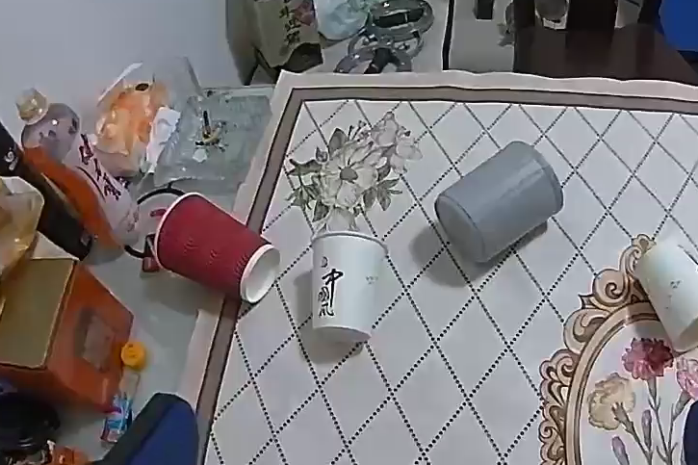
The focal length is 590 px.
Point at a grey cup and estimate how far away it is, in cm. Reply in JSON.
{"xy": [499, 199], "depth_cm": 53.3}
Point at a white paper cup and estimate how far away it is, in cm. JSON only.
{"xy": [345, 290], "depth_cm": 50.9}
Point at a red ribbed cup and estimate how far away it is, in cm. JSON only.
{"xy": [215, 243], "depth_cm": 53.1}
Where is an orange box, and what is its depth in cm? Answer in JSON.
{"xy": [64, 331], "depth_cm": 44.6}
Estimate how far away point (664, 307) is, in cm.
49.5
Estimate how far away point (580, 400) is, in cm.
49.3
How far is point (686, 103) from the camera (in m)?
0.688
